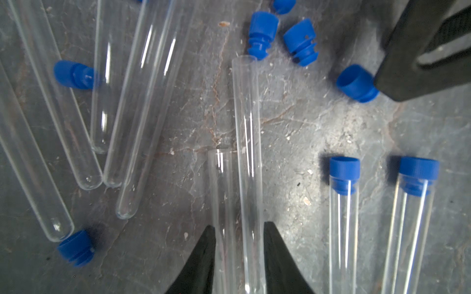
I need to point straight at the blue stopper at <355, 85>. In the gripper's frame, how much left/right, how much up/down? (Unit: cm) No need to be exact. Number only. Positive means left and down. [-7, -7]
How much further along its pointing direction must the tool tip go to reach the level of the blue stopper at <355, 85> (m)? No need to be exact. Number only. 0.03
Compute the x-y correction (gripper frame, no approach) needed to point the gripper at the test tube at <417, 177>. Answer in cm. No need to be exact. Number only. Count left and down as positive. [-10, -3]
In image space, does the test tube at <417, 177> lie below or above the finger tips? above
